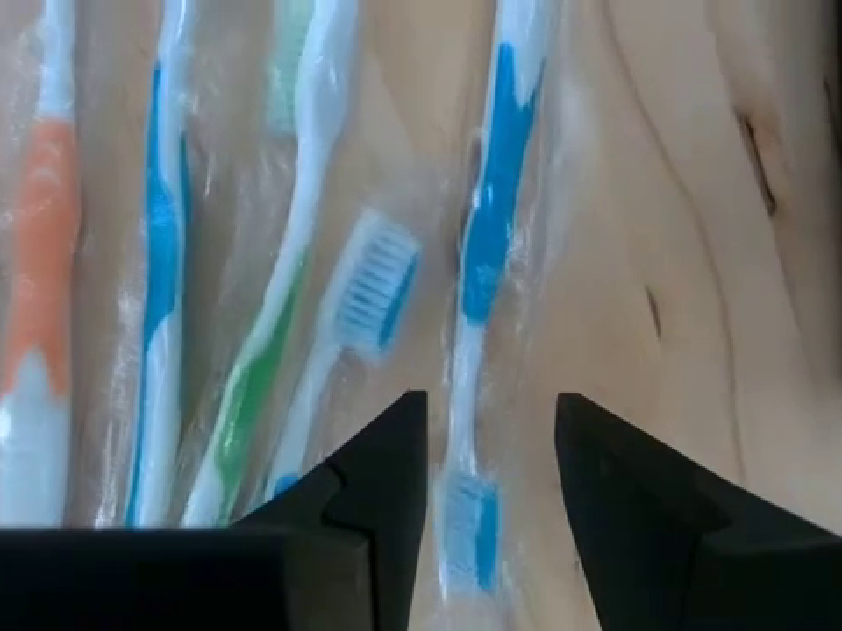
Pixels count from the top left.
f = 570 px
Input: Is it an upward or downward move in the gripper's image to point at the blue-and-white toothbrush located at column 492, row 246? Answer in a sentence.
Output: The gripper should go up.
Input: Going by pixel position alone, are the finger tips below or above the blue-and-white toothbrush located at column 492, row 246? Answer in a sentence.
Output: In the picture, the finger tips are below the blue-and-white toothbrush located at column 492, row 246.
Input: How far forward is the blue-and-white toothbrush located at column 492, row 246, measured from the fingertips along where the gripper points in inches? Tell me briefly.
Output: About 1.4 inches, forward only.
